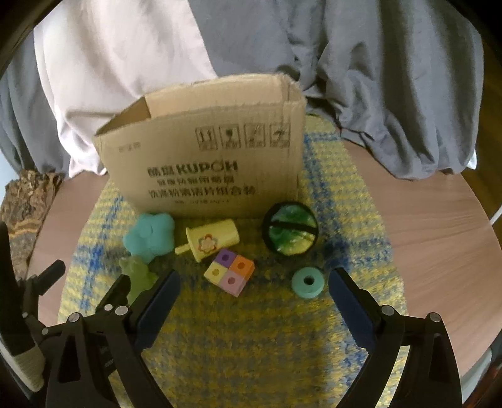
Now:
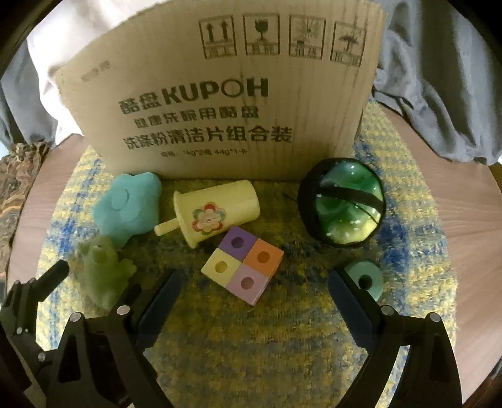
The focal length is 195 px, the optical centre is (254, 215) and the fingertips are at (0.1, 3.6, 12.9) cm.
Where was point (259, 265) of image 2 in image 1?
[238, 270]
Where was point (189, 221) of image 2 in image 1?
[196, 246]
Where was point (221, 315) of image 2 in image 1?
[217, 304]
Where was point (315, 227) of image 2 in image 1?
[271, 246]
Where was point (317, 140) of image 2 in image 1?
[271, 191]
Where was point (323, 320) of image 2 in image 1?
[282, 306]
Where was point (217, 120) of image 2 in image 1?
[210, 183]
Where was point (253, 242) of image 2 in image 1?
[234, 256]
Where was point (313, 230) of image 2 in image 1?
[271, 248]
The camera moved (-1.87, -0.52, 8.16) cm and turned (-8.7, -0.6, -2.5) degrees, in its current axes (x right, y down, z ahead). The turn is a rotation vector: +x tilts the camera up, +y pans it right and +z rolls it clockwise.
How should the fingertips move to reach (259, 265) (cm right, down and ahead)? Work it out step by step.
Match in image 1: (238, 270)
Lens distortion: small
Corrected for the turn = (238, 270) rotated by (8.7, 0.6, 2.5) degrees = (239, 238)
Shift in y = 238 - 265 = -27 px
Pixels from centre = 238 - 215 = 23 px
Depth = (focal length * move down - pixels from centre * move ahead) / shift = (195 * (-0.52) - 23 * 8.16) / (-27) = (-101.4 - 187.68) / (-27) = -289.08 / (-27) = 10.7 cm
Right of the camera = (x - centre x) * depth / focal length = (259 - 254) * 10.7 / 195 = 0.3 cm
Down from the camera = (y - centre y) * depth / focal length = (265 - 215) * 10.7 / 195 = 2.7 cm
From the fingertips = (right, down, depth) - fingertips = (0.3, 2.7, 10.7) - (0.1, 3.6, 12.9) = (0.2, -0.9, -2.2) cm
Is that point where the fingertips would close? maybe
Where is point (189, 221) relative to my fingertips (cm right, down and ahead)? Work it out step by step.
Match in image 1: (196, 246)
Lens distortion: small
Corrected for the turn = (196, 246) rotated by (8.7, 0.6, 2.5) degrees = (198, 214)
Shift in x = 198 - 189 = 9 px, too small to triangulate
Estimated depth: about 11.6 cm
Right of the camera = (x - centre x) * depth / focal length = (189 - 254) * 11.6 / 195 = -3.9 cm
Down from the camera = (y - centre y) * depth / focal length = (221 - 215) * 11.6 / 195 = 0.4 cm
From the fingertips = (right, down, depth) - fingertips = (-3.9, 0.4, 11.6) - (0.1, 3.6, 12.9) = (-4.0, -3.2, -1.3) cm
Is that point where the fingertips would close? no
